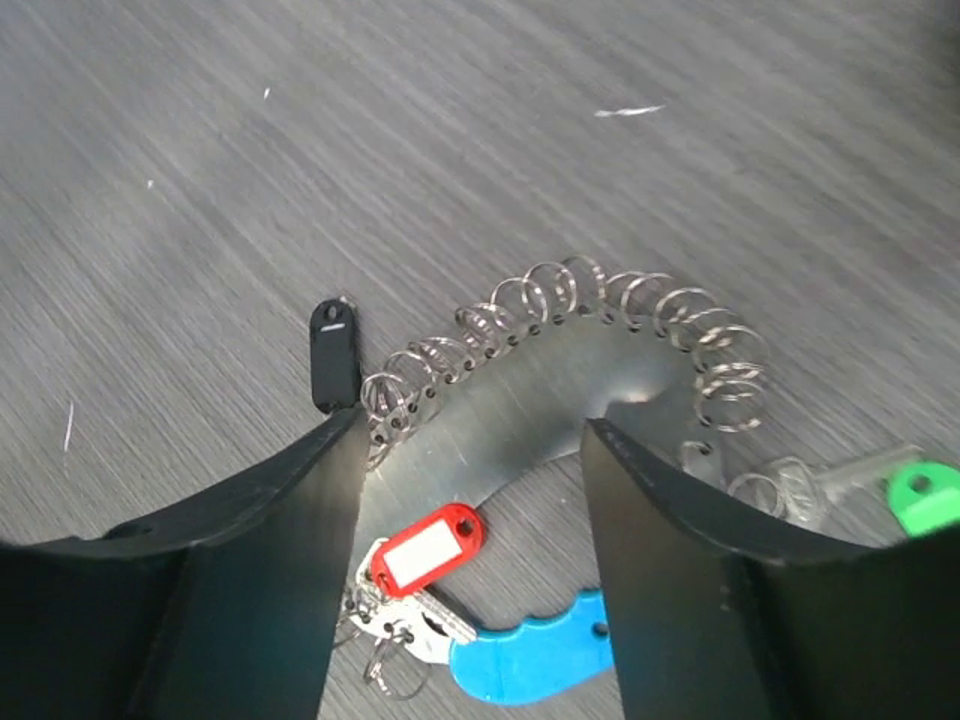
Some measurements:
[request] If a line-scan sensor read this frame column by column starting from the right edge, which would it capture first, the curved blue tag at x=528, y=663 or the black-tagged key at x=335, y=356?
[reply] the curved blue tag
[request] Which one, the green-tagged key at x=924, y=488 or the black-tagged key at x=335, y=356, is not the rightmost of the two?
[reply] the black-tagged key
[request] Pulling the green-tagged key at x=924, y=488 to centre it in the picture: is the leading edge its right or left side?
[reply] left
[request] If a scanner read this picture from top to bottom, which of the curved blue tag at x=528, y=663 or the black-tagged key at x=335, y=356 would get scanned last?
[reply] the curved blue tag
